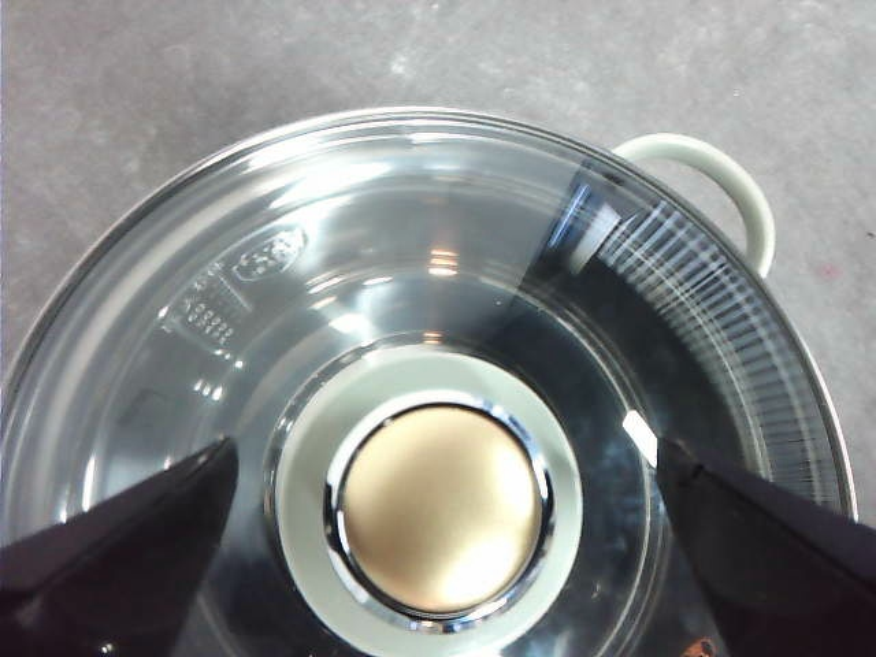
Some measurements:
Input: For an observer way out past the lid at pixel (412, 274) and the knob at pixel (438, 508), facing the camera, which would be the background object, the knob at pixel (438, 508) or the lid at pixel (412, 274)?
Output: The knob.
Input: If this were one lens of a stereo pair, which would show the smaller disparity between left and right images: the lid at pixel (412, 274) or the knob at pixel (438, 508)?
Output: The lid.
